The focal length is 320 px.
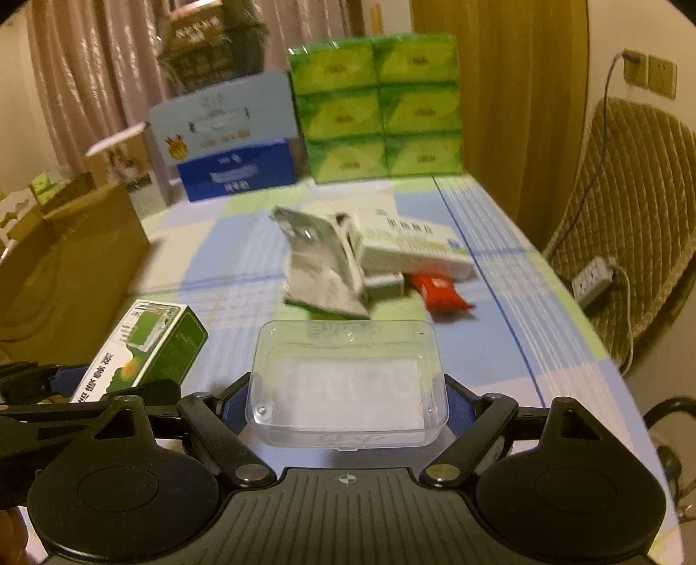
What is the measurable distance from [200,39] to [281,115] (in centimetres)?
20.8

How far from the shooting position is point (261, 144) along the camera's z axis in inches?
20.07

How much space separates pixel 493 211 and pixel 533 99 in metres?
0.495

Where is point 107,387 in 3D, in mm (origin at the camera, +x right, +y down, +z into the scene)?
(-137, 50, 145)

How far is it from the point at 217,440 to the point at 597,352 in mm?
310

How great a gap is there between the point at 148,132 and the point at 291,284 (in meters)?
0.509

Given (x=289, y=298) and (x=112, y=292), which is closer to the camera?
(x=289, y=298)

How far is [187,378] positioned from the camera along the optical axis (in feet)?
0.900

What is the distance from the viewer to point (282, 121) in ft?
1.580

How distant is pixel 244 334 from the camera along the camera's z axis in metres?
0.310

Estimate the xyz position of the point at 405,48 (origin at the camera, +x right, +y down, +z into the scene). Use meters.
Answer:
(0.089, -0.386, 0.383)

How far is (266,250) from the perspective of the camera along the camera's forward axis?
0.417 m

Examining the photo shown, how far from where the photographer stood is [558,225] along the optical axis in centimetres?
86.3

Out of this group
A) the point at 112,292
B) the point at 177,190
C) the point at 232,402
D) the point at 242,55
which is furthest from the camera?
the point at 177,190

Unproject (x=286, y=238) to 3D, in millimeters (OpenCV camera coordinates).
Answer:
(-83, -84, 431)

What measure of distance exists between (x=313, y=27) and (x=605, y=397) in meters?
1.577

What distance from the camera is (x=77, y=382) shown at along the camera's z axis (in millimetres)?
145

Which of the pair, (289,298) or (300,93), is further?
(300,93)

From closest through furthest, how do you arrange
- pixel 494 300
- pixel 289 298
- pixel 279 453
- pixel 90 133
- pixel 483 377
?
pixel 279 453
pixel 483 377
pixel 289 298
pixel 494 300
pixel 90 133

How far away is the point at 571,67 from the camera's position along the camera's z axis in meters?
0.525

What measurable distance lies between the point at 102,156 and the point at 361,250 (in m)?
0.566

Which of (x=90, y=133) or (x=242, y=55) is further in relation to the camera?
(x=90, y=133)

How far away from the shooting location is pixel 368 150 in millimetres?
502
